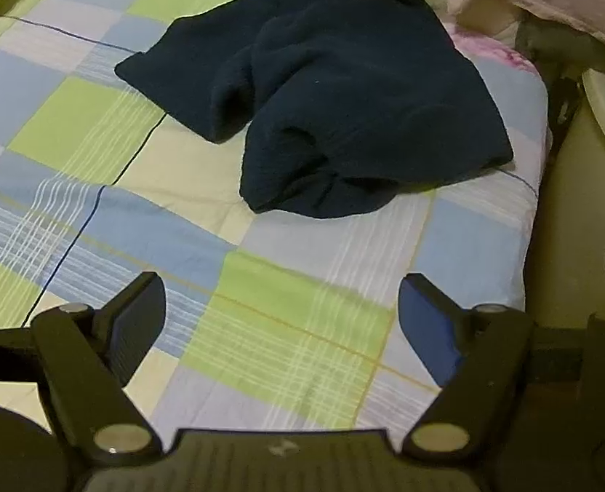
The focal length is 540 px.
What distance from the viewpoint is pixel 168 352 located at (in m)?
0.445

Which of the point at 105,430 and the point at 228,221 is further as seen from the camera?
the point at 228,221

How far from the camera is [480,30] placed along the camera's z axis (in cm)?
64.9

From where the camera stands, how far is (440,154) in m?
0.520

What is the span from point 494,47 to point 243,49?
0.333 m

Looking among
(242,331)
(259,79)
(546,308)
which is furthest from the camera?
(546,308)

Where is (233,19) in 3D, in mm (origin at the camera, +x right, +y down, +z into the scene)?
(-87, -282, 620)

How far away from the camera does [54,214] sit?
0.491 metres

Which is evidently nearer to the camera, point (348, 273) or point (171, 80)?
point (348, 273)

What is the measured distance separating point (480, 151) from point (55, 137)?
461mm

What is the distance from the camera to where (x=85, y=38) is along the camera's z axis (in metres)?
0.618

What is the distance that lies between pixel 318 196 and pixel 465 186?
0.157m

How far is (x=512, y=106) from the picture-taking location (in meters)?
0.592

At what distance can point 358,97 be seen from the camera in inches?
20.00

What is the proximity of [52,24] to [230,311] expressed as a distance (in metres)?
0.480

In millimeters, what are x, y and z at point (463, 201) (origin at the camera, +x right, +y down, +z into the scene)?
(164, -41, 525)

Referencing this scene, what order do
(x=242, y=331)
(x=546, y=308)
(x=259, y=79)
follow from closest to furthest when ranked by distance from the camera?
(x=242, y=331) < (x=259, y=79) < (x=546, y=308)

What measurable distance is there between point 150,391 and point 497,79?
52.8 cm

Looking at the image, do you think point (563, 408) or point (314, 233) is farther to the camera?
point (314, 233)

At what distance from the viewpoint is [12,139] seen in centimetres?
53.1

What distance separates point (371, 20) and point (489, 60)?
163mm

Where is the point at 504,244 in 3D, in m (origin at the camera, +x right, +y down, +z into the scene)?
(0.201, 0.004, 0.507)

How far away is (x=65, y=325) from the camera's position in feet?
0.303
